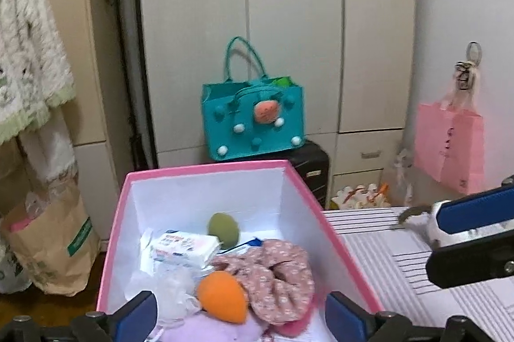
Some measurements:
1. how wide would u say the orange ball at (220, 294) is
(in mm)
Close to 48 millimeters.
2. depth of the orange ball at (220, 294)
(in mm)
It's about 287 millimeters away.
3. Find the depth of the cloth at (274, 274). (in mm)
Estimated at 329 millimeters.
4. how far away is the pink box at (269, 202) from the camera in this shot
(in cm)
Somewhere near 44.5 centimeters.
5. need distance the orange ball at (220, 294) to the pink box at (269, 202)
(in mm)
About 190 millimeters, straight-line.
